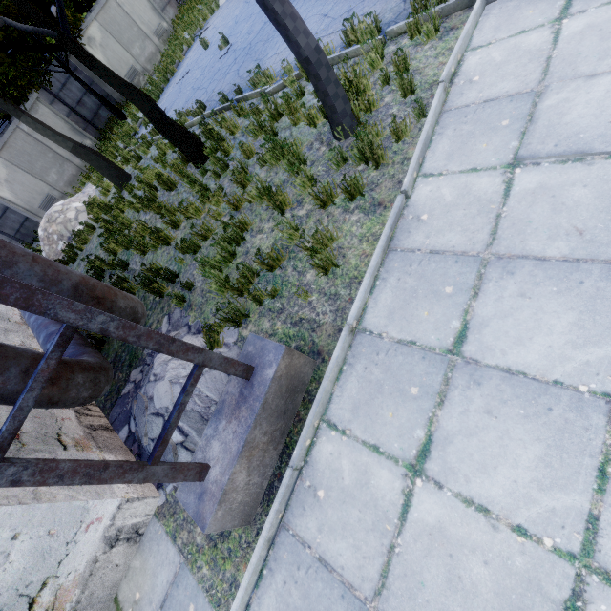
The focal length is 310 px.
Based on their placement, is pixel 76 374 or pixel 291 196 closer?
pixel 76 374

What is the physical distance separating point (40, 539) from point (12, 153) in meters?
19.4

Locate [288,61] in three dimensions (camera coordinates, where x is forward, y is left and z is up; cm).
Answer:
(679, 37, 542)

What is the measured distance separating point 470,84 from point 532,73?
0.65m

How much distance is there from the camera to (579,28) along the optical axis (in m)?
3.21

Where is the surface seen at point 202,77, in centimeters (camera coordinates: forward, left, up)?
(1141, 383, 851)

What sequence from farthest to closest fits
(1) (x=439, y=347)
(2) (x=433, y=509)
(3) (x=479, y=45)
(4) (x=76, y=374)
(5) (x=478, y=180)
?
(3) (x=479, y=45) → (4) (x=76, y=374) → (5) (x=478, y=180) → (1) (x=439, y=347) → (2) (x=433, y=509)

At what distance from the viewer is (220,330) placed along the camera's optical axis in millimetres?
4562

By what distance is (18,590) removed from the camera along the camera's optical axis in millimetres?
2992

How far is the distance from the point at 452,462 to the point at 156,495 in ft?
11.9

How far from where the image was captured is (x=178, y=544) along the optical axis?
350 cm

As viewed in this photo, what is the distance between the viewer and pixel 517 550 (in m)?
1.96

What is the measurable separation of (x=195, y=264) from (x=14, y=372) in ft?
10.9

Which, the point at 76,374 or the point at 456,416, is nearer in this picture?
the point at 456,416

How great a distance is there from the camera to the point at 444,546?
7.11 feet

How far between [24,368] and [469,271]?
14.7 feet

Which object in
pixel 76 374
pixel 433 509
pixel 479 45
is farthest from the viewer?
pixel 479 45

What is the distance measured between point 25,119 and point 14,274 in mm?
10307

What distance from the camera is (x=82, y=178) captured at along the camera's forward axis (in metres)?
16.3

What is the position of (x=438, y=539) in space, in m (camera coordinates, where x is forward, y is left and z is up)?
(2.20, -0.96, -1.69)

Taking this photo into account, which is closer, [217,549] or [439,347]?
[439,347]

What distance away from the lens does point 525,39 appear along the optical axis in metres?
3.55

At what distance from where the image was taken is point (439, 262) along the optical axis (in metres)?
3.05
